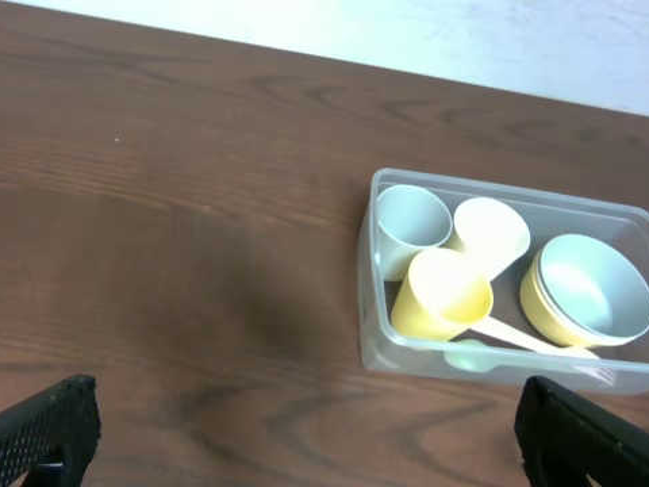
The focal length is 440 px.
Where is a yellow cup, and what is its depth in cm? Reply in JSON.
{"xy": [438, 269], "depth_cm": 40.6}
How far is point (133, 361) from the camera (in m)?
0.387
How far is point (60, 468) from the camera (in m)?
0.084
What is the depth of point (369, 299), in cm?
38.5
